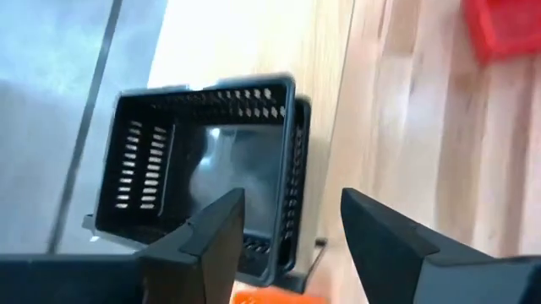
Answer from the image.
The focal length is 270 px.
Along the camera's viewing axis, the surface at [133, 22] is 1.63 metres out.
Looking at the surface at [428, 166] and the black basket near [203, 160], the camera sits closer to the black basket near [203, 160].
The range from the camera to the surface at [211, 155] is 0.27 metres.
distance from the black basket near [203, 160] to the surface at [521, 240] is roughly 0.36 metres
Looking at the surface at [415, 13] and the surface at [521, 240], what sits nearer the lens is the surface at [521, 240].
